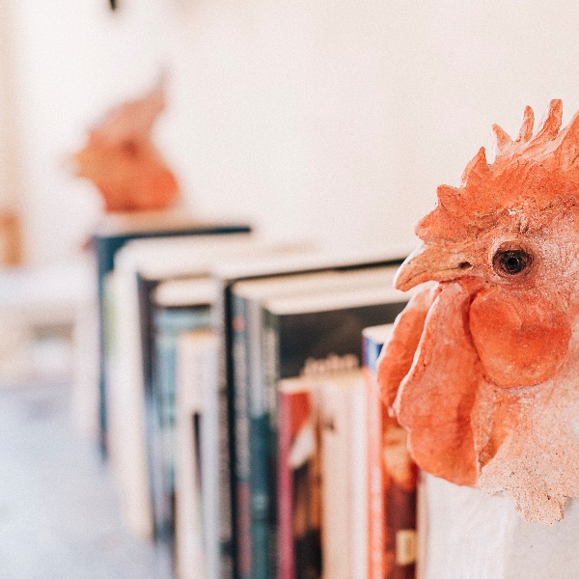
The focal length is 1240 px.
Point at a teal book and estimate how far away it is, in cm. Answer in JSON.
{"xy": [166, 409], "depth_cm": 93.2}
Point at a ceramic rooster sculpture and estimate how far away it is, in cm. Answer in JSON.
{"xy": [540, 324], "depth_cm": 60.6}
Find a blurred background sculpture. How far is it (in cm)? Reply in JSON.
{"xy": [129, 157], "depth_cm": 130.9}
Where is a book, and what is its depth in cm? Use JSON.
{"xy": [139, 350], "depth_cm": 97.9}
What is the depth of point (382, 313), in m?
0.776
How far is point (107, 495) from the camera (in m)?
1.090
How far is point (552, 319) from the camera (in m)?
0.607
